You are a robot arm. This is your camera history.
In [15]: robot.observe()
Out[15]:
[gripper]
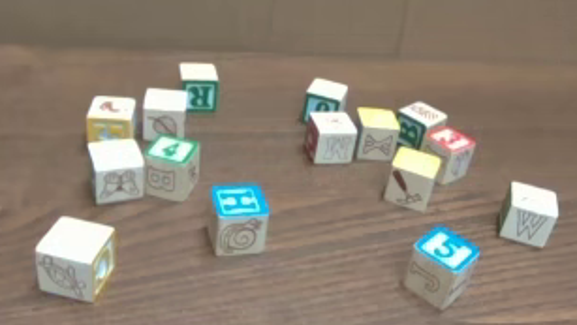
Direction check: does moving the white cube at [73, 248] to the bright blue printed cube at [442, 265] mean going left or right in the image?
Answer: right
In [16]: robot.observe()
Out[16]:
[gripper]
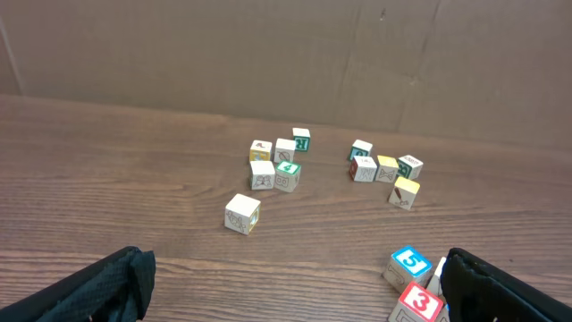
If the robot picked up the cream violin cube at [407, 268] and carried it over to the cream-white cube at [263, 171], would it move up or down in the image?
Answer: up
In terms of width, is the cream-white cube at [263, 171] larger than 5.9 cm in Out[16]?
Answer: no
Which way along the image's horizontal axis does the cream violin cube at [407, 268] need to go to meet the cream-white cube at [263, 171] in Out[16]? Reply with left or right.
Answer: left
